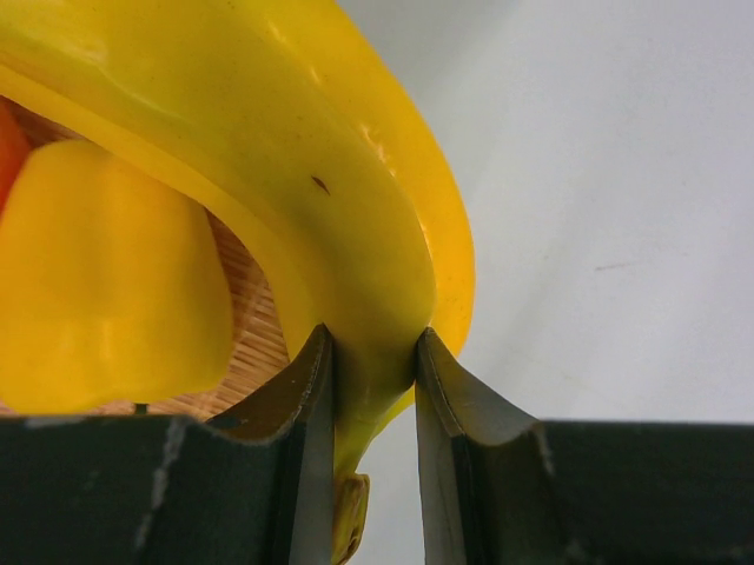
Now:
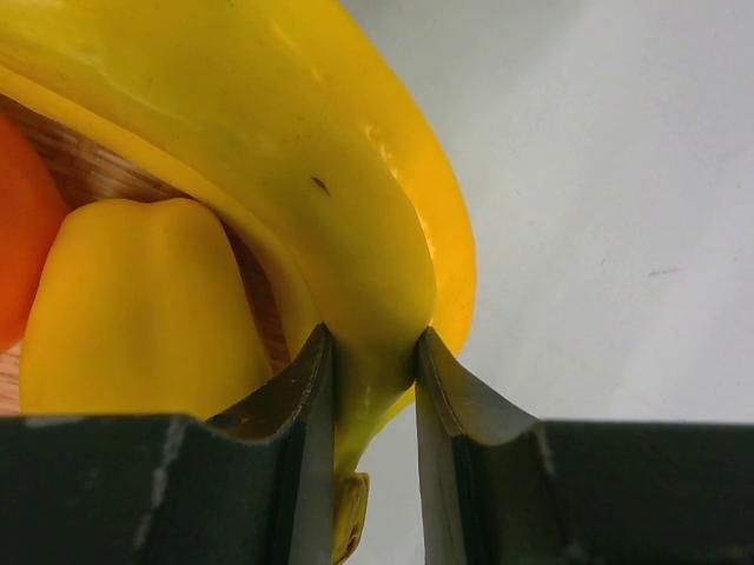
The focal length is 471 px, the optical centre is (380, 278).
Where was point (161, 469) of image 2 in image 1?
on the gripper
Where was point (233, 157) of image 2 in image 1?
moved
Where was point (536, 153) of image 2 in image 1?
[471, 153]
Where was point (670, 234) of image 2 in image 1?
[614, 230]
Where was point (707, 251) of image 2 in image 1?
[653, 247]
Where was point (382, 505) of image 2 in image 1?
hidden
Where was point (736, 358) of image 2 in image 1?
[690, 352]
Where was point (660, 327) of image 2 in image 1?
[608, 321]
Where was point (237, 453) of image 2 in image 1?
on the gripper
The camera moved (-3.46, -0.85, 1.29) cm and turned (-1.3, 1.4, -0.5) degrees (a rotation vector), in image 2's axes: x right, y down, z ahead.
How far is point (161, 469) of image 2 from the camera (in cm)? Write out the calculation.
In image 1: it moves with the camera, so can't triangulate
Depth by eye ≈ 3.5 cm
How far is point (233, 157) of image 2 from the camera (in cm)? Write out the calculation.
In image 1: it moved, so can't triangulate
Depth by eye ≈ 10.3 cm
